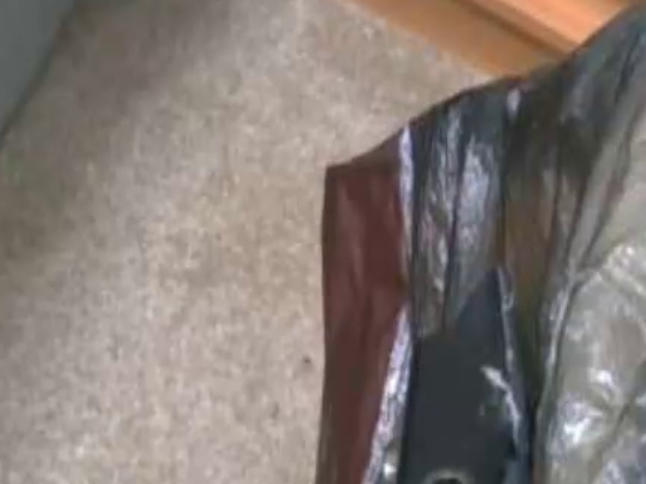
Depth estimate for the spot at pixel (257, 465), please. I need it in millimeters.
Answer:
436 millimeters.
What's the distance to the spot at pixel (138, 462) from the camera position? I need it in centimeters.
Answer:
Somewhere near 43.5 centimeters.
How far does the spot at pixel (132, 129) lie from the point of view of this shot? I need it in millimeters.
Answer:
Roughly 560 millimeters from the viewpoint.
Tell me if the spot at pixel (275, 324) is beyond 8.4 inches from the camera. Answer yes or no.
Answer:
yes
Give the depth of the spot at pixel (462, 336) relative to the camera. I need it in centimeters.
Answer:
13.0 centimeters or so.
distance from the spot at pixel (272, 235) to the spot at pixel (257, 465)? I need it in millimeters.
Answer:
Roughly 139 millimeters in a straight line.
